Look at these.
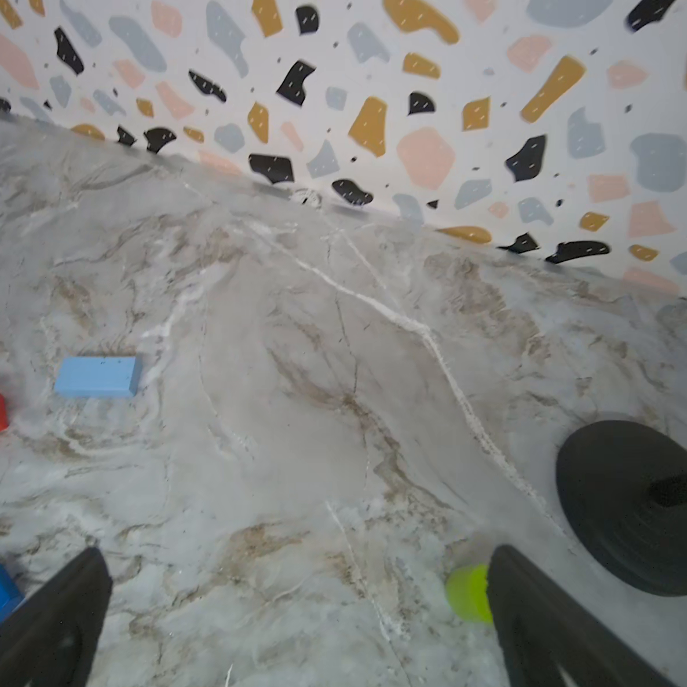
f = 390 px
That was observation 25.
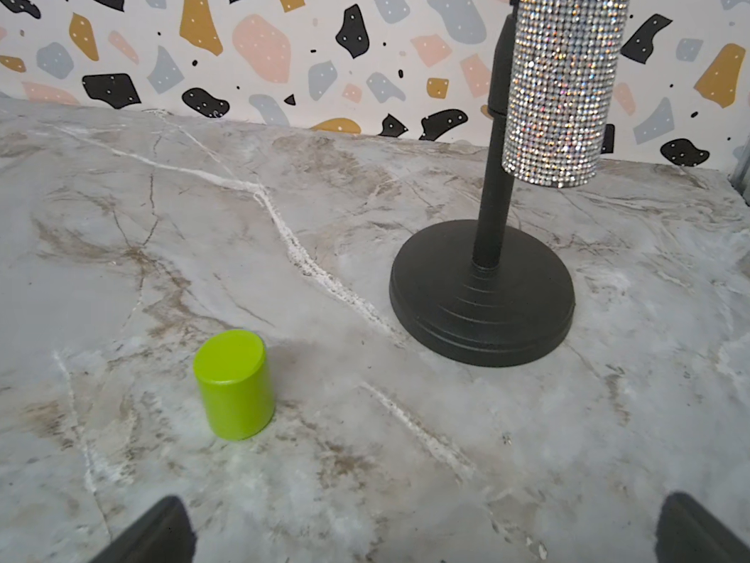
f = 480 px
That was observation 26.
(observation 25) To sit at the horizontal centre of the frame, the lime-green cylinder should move left.
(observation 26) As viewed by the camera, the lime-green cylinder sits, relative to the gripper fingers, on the left.
